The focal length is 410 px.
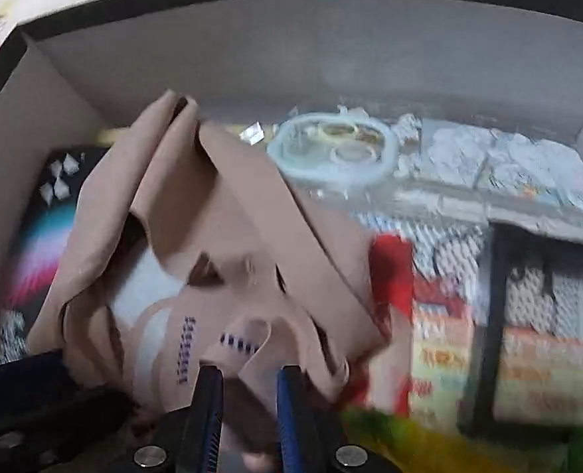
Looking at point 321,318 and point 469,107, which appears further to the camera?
point 469,107

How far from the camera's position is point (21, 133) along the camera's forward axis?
182 millimetres

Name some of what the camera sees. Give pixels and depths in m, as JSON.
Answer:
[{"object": "crumpled beige garment", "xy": [228, 229], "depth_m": 0.146}, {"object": "black patterned packet", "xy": [55, 229], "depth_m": 0.179}, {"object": "round pale lidded case", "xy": [334, 146], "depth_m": 0.173}]

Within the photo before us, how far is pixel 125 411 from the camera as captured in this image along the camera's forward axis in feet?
0.41

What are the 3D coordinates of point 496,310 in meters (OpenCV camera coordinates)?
(0.069, 0.023, 0.123)

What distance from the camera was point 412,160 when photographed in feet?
0.52

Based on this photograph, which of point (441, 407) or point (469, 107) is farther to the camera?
point (469, 107)

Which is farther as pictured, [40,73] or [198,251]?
[40,73]

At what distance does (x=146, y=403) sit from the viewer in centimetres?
13.2

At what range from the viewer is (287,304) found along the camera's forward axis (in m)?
0.13

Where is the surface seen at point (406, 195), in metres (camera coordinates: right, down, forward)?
(0.044, -0.016, 0.154)

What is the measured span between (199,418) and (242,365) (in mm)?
35

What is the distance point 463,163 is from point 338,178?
53 mm

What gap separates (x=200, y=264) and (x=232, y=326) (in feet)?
0.09

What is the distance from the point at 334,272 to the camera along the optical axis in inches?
5.05

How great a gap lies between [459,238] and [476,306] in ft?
0.08

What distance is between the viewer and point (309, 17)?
14.9 centimetres

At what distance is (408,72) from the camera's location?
16.5cm
